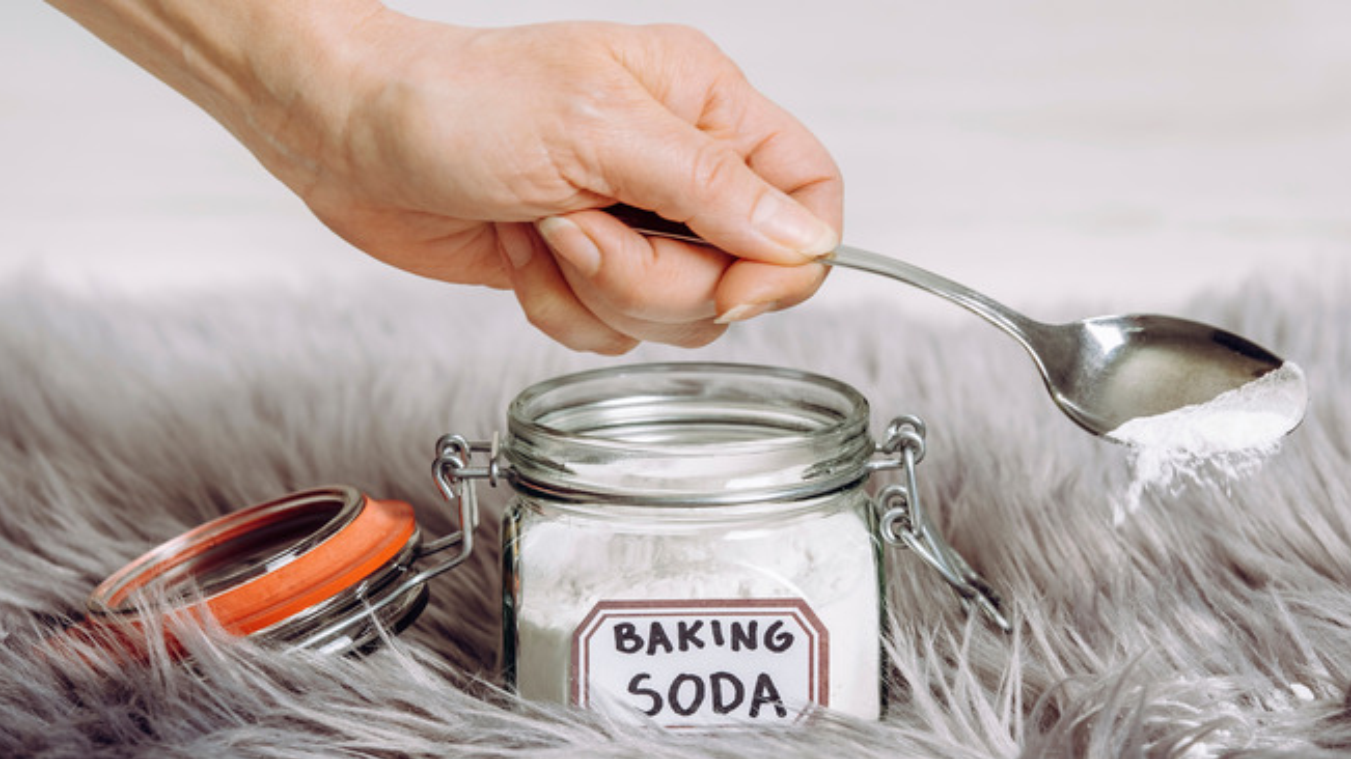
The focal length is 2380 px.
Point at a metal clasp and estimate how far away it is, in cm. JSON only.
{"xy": [918, 525], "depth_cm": 53.8}
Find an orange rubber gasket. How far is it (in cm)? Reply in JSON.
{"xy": [279, 581], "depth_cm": 52.5}
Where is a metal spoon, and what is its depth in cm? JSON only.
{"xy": [1073, 349], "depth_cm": 56.5}
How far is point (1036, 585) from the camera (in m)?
0.576
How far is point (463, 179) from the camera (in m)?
0.555
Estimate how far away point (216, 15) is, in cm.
58.5
